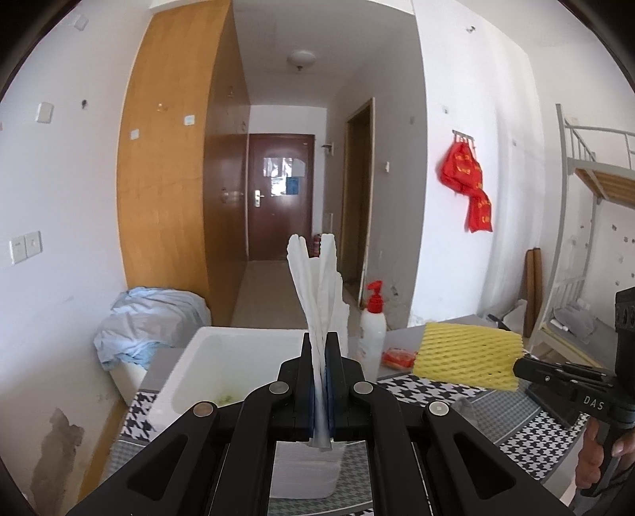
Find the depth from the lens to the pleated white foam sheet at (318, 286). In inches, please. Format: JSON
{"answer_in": 4.9}

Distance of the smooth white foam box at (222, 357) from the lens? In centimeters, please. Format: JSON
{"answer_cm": 30.3}

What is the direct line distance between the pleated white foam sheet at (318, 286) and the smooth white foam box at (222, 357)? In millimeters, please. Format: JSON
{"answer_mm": 246}

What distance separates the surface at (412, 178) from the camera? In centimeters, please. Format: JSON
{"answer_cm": 142.4}

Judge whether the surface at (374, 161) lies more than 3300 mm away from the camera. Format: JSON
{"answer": false}

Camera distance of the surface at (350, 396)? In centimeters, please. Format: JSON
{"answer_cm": 7.7}

